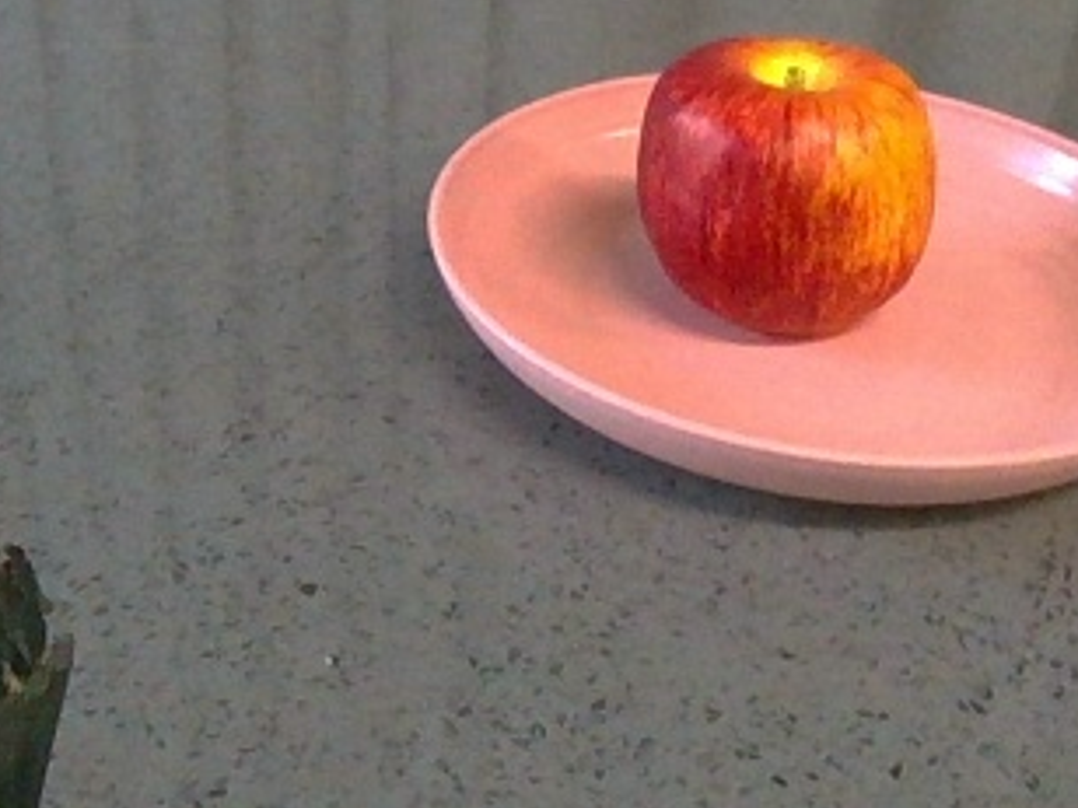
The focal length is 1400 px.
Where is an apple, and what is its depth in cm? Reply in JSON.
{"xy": [785, 155], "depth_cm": 30.9}
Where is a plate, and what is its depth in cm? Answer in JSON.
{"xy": [1065, 320], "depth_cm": 34.6}
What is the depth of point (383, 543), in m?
0.281
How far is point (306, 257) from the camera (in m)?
0.385
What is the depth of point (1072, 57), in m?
0.547
